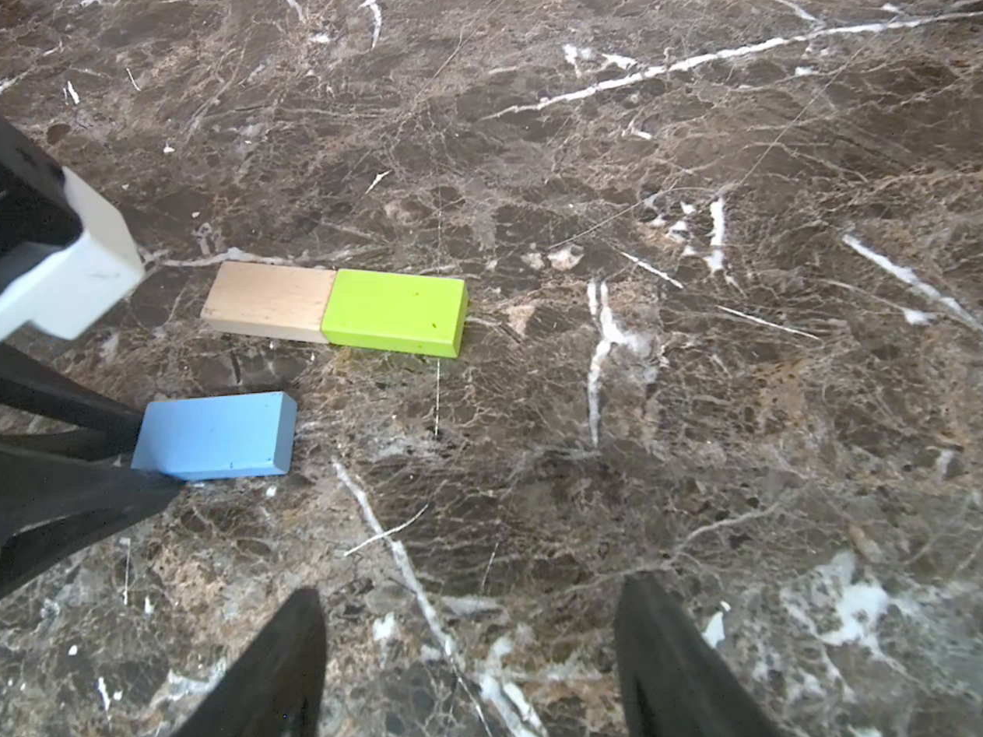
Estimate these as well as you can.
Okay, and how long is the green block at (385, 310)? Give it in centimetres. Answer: 6.1 centimetres, roughly.
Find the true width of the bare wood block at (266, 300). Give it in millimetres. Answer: About 32 millimetres, judging by the image.
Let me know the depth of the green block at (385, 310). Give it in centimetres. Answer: That's 22.8 centimetres.
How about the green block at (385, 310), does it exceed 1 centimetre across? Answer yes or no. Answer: Yes
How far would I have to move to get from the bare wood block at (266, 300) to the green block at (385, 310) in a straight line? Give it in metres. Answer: That's roughly 0.057 metres.
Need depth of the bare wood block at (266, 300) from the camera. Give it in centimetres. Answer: Estimated at 23.8 centimetres.
